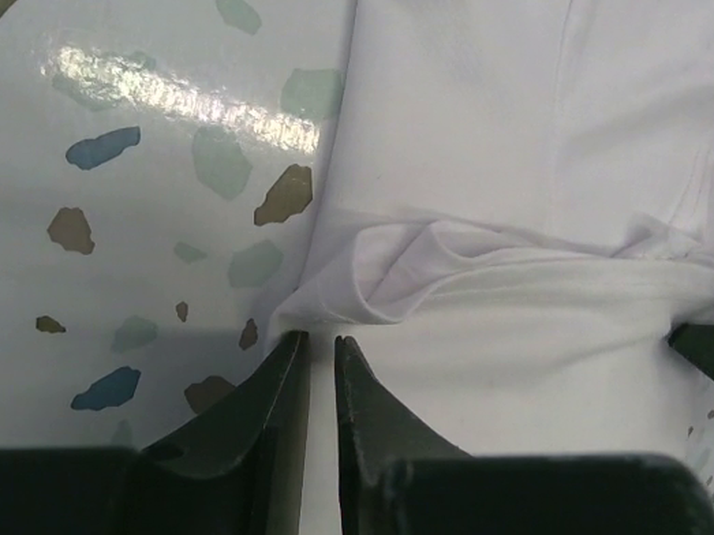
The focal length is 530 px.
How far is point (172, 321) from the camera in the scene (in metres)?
0.132

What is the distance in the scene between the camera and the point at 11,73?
103mm

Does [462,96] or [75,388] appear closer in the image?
[75,388]

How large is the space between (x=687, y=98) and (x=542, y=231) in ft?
0.327

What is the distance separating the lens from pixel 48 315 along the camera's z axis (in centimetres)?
11.7

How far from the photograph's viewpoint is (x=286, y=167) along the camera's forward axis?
0.140 m

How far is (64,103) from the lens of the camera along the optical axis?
10.9cm

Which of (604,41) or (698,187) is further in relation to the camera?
(698,187)

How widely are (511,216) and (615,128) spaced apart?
6.3cm

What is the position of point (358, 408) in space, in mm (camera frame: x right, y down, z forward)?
(0, 24, 93)

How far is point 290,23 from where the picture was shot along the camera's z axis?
13.2 cm

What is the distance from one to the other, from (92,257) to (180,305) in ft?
0.078

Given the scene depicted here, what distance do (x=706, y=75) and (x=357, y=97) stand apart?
6.97 inches

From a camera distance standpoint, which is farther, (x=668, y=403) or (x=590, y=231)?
(x=668, y=403)

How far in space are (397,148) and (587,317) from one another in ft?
0.382

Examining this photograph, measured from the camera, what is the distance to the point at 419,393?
17.9 cm

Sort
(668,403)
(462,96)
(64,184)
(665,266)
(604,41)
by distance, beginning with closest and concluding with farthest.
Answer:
(64,184), (462,96), (604,41), (665,266), (668,403)

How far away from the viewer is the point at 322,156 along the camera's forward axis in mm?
145

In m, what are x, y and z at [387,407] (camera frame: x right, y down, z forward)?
(0.005, 0.024, 0.094)

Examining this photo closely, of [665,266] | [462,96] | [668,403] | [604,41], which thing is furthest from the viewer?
[668,403]

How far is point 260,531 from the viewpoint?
7.1 cm

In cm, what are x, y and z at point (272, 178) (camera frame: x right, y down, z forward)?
(-2.2, -2.3, 13.8)

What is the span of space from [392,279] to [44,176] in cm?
9.3
